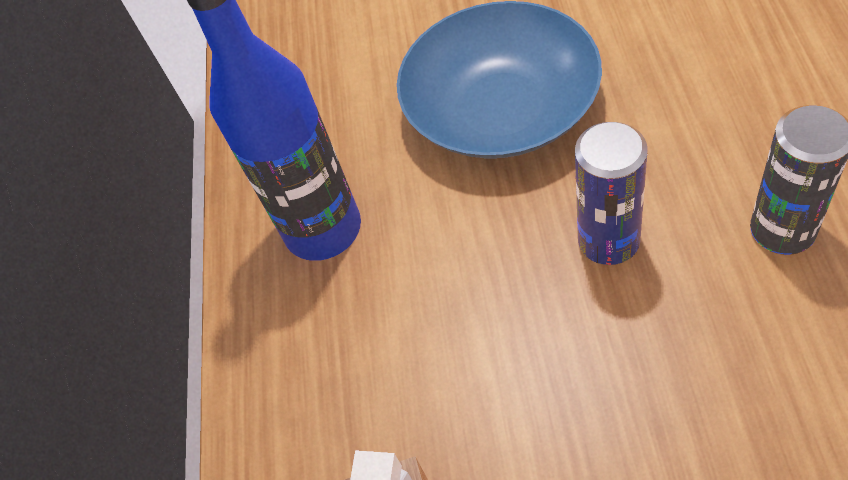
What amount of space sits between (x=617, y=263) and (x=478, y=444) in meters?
0.194

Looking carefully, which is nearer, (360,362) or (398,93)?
(360,362)

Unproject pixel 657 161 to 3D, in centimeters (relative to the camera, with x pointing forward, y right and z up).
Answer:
(78.9, 21.3, 7.2)

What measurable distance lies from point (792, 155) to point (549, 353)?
0.785 feet

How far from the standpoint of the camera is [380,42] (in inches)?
36.65

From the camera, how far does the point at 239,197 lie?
0.849 m

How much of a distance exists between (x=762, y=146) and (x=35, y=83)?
0.892 metres

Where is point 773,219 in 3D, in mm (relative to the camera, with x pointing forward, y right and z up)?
(683, 276, 16)

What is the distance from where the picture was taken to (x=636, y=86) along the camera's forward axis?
0.840 meters

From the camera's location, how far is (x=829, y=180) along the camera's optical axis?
629 mm

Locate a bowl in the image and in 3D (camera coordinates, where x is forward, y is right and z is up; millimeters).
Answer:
(499, 79), at (869, 76, 161)

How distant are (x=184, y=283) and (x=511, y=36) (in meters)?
0.872

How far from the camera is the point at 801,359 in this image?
66.9 cm

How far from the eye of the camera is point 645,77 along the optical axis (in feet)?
2.769

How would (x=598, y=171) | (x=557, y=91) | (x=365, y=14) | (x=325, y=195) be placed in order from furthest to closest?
(x=365, y=14), (x=557, y=91), (x=325, y=195), (x=598, y=171)

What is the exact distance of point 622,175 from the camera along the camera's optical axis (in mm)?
630

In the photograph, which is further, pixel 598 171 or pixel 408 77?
pixel 408 77

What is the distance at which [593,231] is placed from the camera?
0.700 metres
